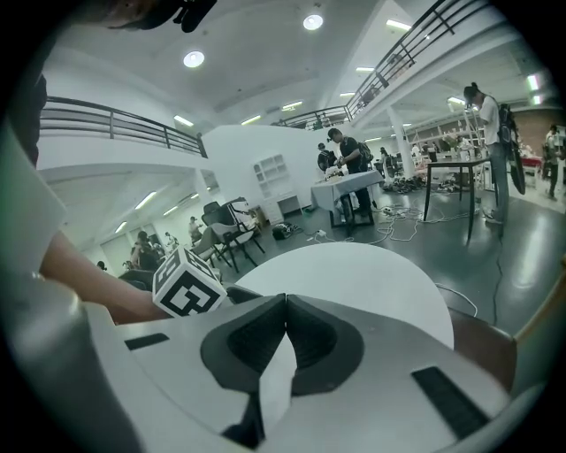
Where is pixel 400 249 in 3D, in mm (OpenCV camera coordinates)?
(1202, 236, 1122)

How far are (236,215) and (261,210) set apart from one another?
49.82 inches

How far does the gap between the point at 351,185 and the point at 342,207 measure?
0.947 feet

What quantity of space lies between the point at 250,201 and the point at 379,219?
369.9 cm

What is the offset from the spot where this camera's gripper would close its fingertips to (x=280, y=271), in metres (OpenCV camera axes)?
(-0.005, 0.082, 0.290)

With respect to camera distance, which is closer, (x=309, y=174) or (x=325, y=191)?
(x=325, y=191)

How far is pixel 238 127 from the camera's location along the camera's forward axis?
364.8 cm

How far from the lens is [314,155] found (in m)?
4.04

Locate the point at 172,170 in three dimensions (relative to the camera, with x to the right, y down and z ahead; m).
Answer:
(-2.826, -1.430, 2.606)

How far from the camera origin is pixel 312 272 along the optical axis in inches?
13.40

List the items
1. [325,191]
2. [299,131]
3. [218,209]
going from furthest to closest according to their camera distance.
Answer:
[299,131], [218,209], [325,191]

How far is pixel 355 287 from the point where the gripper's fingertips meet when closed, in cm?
22.1

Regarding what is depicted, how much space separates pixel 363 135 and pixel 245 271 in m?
7.65

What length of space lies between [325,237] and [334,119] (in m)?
6.43

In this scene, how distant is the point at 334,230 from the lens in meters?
2.15

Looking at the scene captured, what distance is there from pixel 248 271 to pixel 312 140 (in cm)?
434.3

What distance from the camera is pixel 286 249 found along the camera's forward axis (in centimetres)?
217.9

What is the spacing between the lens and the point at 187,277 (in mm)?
129

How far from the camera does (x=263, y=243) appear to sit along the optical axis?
279.1 cm

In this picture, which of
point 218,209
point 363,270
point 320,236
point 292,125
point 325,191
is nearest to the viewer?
point 363,270

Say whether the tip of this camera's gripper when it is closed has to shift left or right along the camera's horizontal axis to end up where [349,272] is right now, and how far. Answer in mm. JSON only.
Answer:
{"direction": "right", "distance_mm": 162}

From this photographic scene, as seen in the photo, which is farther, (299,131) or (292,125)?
(292,125)

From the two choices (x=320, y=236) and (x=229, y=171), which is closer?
(x=320, y=236)

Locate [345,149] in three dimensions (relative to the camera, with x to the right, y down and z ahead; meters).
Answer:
(1.042, -1.343, 1.982)

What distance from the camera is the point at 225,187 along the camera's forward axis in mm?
4202

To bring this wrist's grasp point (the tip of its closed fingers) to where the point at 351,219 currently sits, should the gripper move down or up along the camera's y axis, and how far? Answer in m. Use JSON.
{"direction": "up", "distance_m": 0.176}

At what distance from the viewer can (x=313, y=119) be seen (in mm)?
5128
